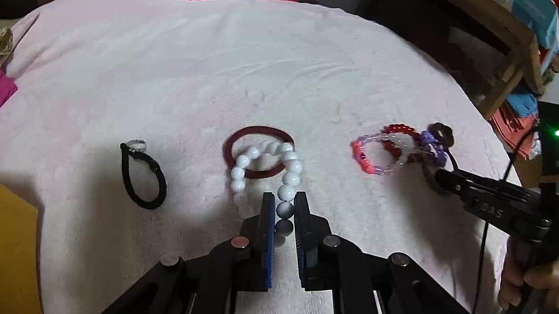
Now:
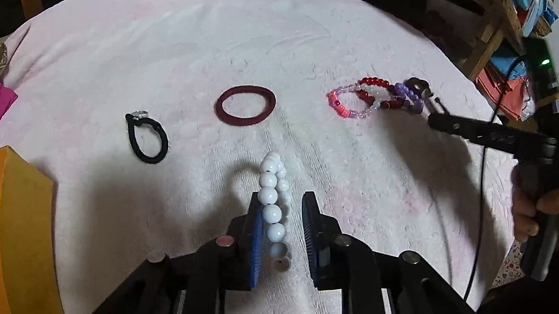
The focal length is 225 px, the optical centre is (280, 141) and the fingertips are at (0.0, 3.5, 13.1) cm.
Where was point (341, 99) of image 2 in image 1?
[366, 150]
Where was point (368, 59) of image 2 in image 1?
[394, 99]
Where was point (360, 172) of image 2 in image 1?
[379, 241]
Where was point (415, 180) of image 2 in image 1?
[431, 247]
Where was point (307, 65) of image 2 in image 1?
[330, 105]
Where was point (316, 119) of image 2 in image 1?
[338, 176]
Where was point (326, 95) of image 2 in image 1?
[350, 144]
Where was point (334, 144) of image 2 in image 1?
[356, 207]
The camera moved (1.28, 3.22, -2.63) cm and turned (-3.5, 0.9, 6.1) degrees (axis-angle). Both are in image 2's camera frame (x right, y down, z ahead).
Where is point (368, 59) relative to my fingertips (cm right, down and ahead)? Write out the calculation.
Match in image 1: (394, 99)
Lens distortion: too large to triangulate
Depth ≈ 30.2 cm
Right of the camera ≈ 13.2 cm
Down from the camera ≈ -12.3 cm
From the fingertips = (right, down, depth) − fingertips = (13.2, -12.3, 30.2) − (0.0, 3.5, 13.1) = (13.2, -15.8, 17.1) cm
Between the fingers? no
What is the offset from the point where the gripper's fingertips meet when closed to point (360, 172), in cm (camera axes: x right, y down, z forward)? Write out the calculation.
Match in image 1: (379, 241)
Lens distortion: too large to triangulate
Depth ≈ 17.7 cm
Right of the camera ≈ 6.6 cm
Down from the camera ≈ 2.6 cm
From the fingertips = (right, down, depth) − fingertips = (6.6, 2.6, 17.7) − (0.0, 3.5, 13.1) = (6.6, -0.9, 4.6) cm
Between the fingers? no
